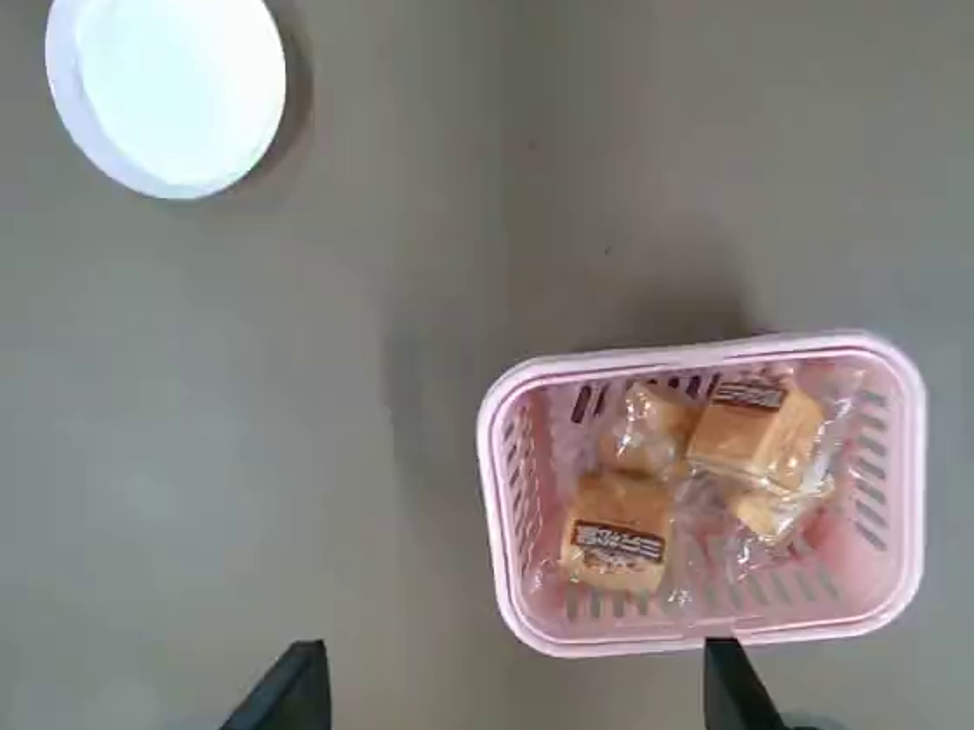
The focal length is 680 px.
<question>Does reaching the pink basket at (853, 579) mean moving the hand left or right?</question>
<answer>right</answer>
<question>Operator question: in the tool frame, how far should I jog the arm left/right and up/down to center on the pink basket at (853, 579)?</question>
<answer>right: 8.5 in, down: 4.0 in</answer>
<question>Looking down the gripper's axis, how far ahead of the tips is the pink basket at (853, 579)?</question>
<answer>roughly 12.1 in</answer>
